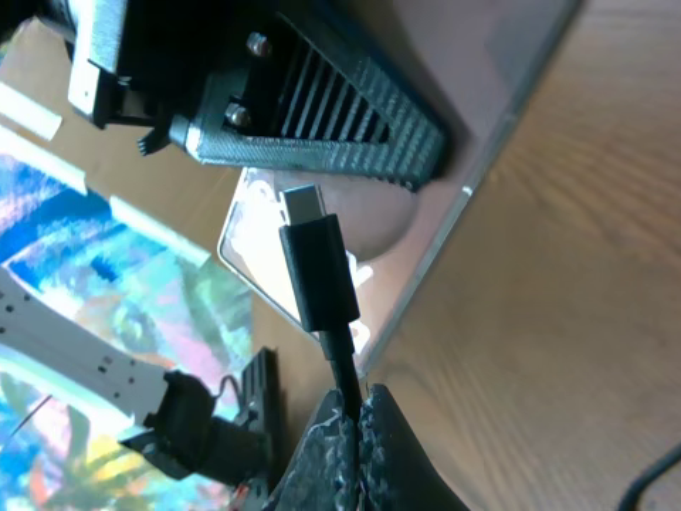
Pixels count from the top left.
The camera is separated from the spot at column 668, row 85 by 36.5 cm.
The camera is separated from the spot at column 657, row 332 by 27.0 cm.
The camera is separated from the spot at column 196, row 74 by 14.1 cm.
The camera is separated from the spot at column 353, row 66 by 12.2 cm.
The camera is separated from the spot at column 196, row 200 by 98.7 cm.
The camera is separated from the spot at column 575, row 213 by 37.3 cm.
